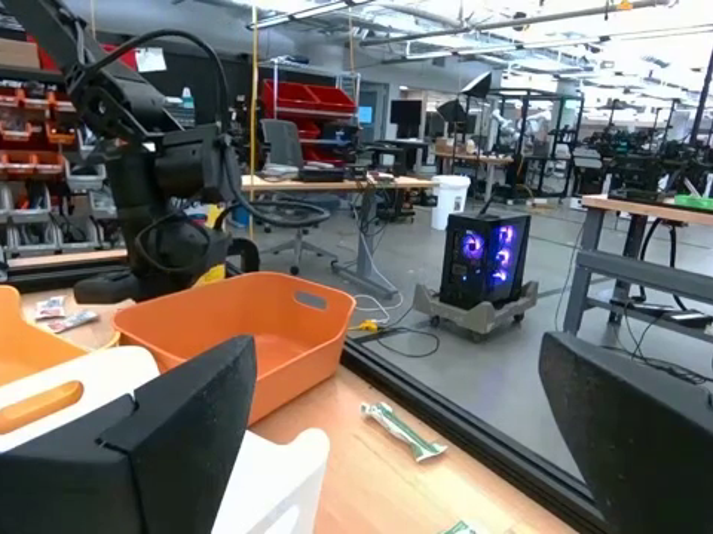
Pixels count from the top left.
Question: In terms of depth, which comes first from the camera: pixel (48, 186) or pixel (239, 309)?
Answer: pixel (239, 309)

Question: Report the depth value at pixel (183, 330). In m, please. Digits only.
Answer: 0.48

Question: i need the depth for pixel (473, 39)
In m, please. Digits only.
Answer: 5.12

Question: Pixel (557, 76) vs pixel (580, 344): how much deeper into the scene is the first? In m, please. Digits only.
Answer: 5.02

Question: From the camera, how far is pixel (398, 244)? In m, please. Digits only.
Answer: 4.09

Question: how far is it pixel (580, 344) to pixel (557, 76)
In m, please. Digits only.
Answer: 5.81

